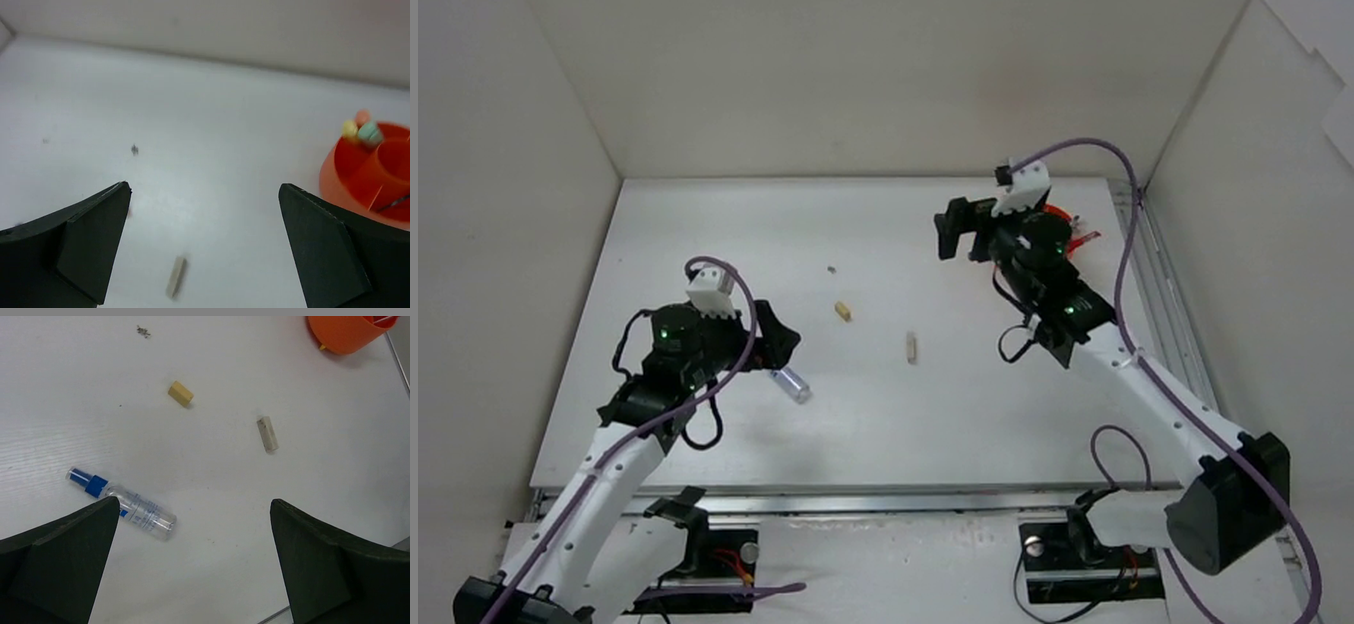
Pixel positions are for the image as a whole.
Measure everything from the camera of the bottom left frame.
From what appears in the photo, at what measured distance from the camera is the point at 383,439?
0.52m

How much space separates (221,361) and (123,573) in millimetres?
340

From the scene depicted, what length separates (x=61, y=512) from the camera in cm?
27.4

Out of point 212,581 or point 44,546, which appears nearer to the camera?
point 44,546

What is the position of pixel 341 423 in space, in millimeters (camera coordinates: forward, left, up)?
(482, -269, 98)

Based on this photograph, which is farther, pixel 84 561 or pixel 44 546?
pixel 84 561

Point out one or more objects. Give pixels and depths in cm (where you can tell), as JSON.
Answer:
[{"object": "grey-beige stub", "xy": [268, 434], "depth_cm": 38.7}, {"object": "tube", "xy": [121, 502]}, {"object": "yellow-beige stub", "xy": [180, 392], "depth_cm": 34.1}]

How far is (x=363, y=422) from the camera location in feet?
1.67

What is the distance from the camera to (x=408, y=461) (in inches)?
21.28

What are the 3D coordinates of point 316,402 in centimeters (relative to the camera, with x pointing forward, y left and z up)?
(46.7, -21.3, 13.4)

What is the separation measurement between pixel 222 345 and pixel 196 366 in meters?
0.07

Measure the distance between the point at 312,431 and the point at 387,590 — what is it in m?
0.43

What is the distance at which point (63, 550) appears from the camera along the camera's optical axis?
92mm

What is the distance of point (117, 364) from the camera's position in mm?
334

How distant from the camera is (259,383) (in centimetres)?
42.3

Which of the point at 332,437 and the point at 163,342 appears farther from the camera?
the point at 332,437

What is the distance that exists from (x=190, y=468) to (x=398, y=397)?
55.6cm

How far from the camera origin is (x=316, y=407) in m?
0.47
